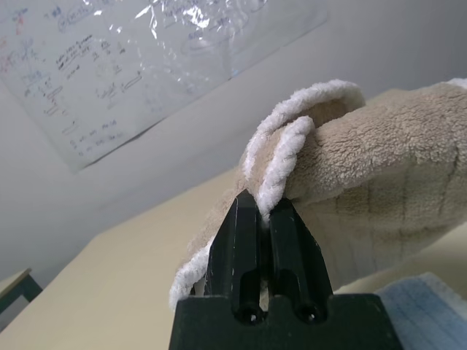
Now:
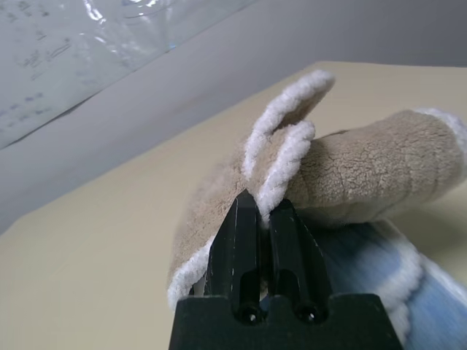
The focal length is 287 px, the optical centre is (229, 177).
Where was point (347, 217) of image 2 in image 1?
moved
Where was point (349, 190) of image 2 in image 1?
moved
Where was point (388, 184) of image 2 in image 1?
moved
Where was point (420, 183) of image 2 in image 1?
moved
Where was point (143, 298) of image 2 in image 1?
out of view
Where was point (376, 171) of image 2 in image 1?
moved
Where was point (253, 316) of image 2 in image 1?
on the gripper
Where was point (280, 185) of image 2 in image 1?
moved
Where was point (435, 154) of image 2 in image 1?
moved
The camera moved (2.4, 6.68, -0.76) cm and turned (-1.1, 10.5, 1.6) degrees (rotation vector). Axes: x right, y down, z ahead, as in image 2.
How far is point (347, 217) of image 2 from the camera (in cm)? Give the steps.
Same point in image 1: it moved, so can't triangulate
Depth by eye ≈ 13.7 cm
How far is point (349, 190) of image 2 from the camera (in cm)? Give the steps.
Same point in image 1: it moved, so can't triangulate
Depth by eye ≈ 12.0 cm
